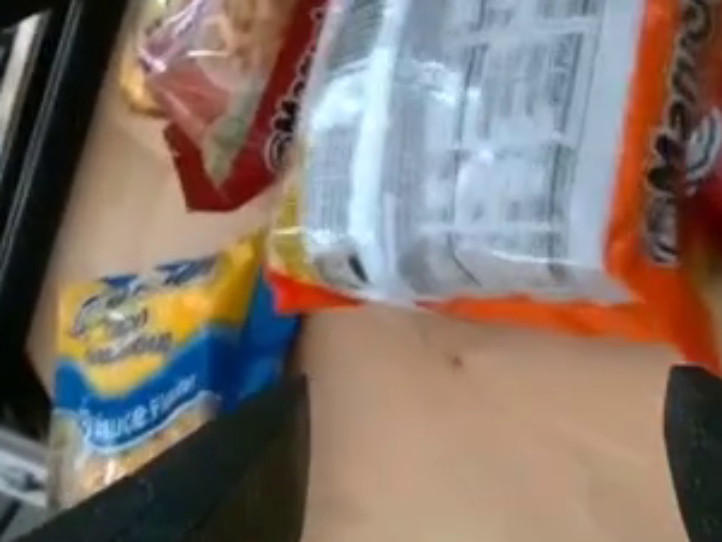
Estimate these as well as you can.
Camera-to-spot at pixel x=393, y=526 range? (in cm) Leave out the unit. 20.1
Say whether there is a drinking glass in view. no, none is visible
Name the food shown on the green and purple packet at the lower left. The packet at the lower left is yellow and blue, not green and purple.
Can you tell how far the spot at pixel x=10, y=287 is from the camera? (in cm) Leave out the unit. 43.1
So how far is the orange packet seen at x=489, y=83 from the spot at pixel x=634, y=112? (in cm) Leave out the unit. 3.4
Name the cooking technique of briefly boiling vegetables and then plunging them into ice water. blanching
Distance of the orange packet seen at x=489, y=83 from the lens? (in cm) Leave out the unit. 14.9
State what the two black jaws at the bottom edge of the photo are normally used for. gripping and picking up objects
